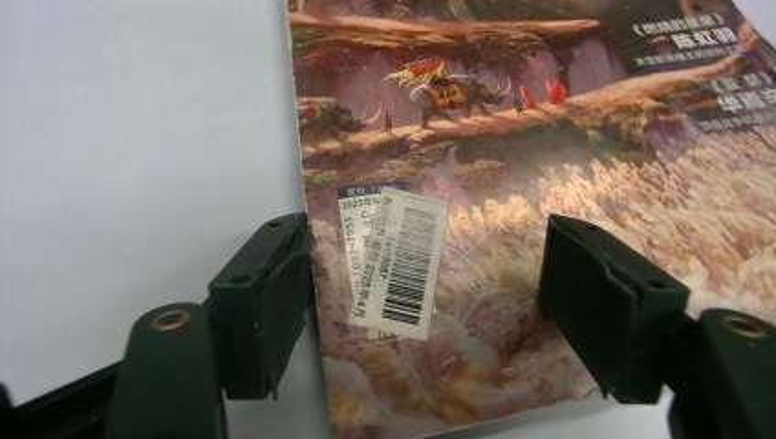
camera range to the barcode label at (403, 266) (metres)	0.098
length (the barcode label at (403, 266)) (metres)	0.036
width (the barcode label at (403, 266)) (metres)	0.018
